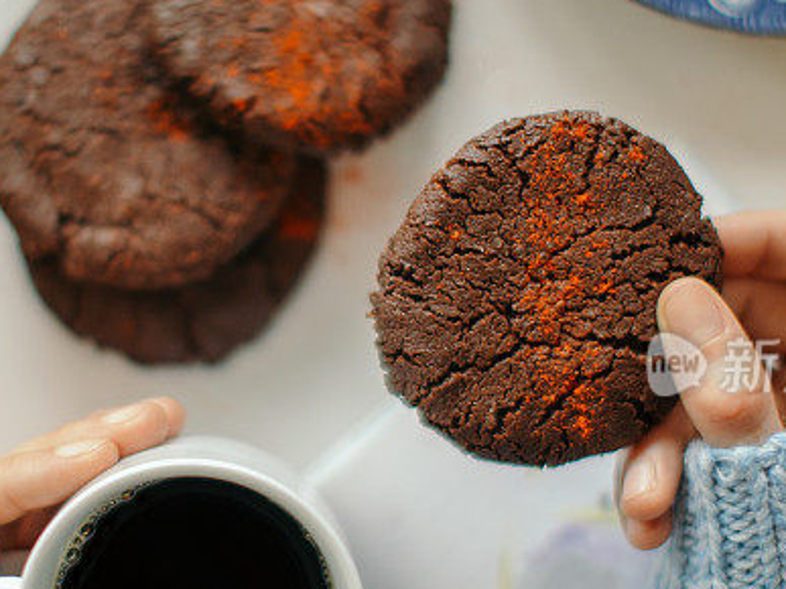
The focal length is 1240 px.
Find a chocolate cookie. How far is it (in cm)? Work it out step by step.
Position in the image: (541, 287)
Edges: (460, 441), (626, 124)
Apparent span = sqrt((626 - 460)^2 + (441 - 124)^2) = 358 px
Real span ≈ 9.0 cm
Distance = focal length * real span / apparent span = 1240 * 9.0 / 358 = 31.2 cm
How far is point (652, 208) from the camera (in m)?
0.310
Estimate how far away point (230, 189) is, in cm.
37.7
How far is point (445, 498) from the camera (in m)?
0.389
